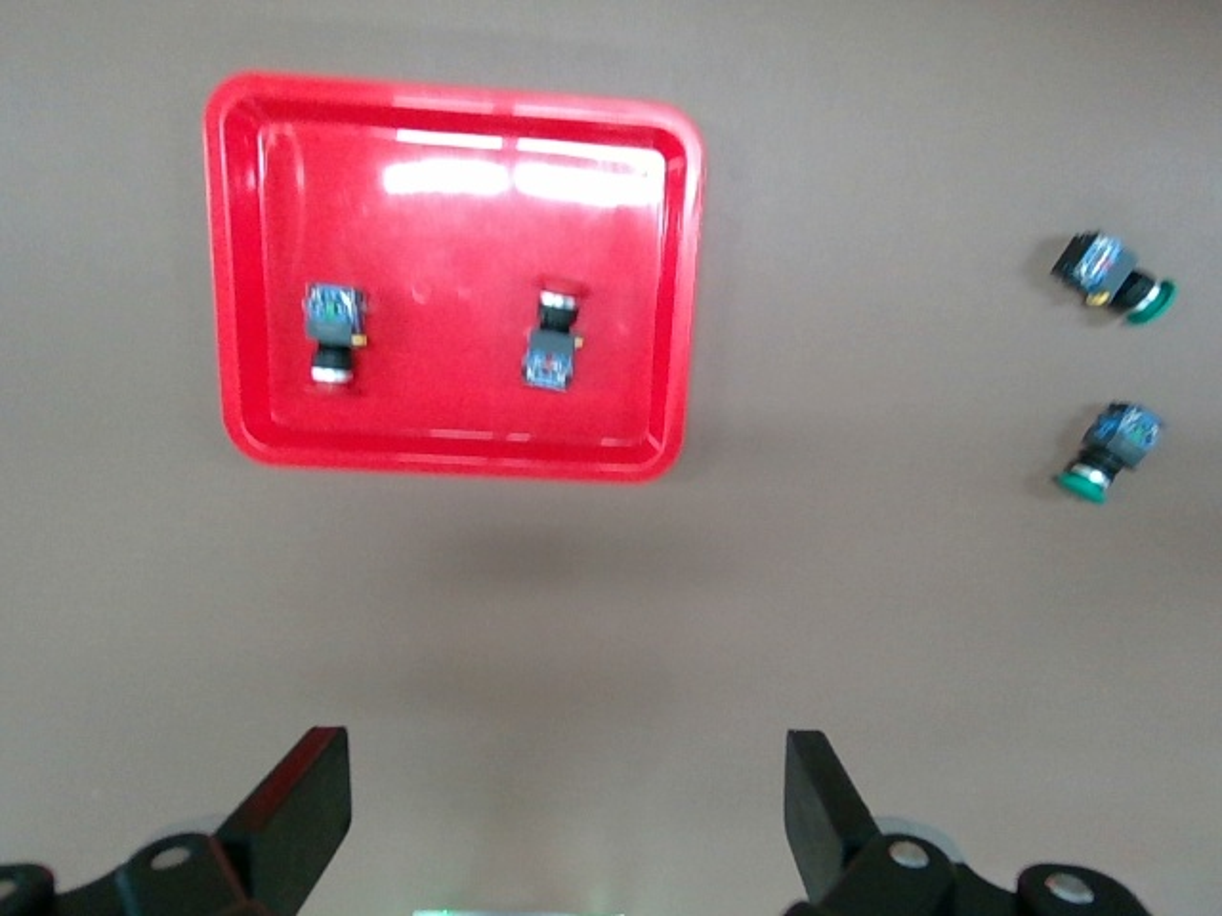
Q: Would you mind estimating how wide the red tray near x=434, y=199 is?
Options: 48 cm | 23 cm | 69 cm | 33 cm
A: 33 cm
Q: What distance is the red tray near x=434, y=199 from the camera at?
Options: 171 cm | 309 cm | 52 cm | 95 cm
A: 52 cm
